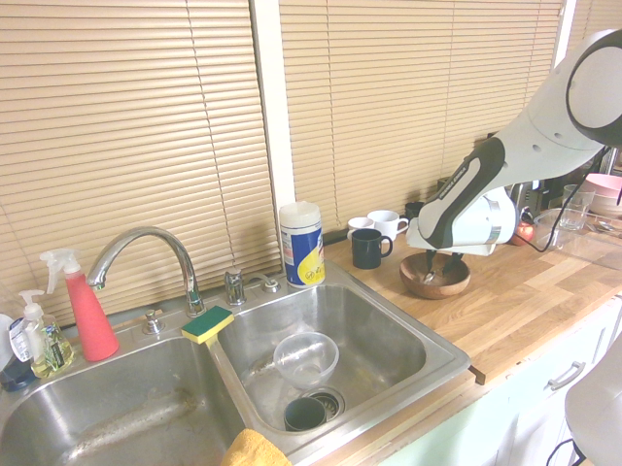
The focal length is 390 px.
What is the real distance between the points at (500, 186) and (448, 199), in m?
0.090
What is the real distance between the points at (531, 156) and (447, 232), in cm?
19.9
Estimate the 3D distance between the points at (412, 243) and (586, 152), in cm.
44.7
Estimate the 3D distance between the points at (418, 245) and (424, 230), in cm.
19.9
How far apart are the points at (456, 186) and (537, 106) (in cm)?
17.1
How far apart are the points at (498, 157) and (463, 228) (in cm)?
17.0
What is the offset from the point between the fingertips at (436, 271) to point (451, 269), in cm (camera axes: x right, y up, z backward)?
2.6, 0.8, 3.1
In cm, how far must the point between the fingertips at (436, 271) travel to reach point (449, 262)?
4.8
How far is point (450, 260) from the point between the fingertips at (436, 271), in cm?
5.6
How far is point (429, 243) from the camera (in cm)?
71.9
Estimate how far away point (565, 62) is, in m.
0.453
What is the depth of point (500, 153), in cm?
54.8
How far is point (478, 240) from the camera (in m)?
0.703
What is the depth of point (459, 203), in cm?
62.6
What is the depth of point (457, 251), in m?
0.904
